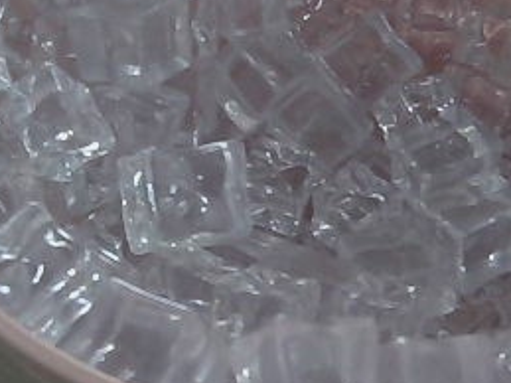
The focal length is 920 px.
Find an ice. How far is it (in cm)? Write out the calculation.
Pixel: (186, 198)
Edge pixels: (123, 203), (245, 190)
Span in pixels = √((245 - 123)² + (203 - 190)²) = 123 px
Physical span ≈ 2.8 cm
Depth = focal length × physical span / span in pixels = 920 × 2.8 / 123 = 20.9 cm
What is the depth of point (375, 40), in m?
0.26
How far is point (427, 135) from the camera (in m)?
0.25
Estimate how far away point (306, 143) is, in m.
0.25
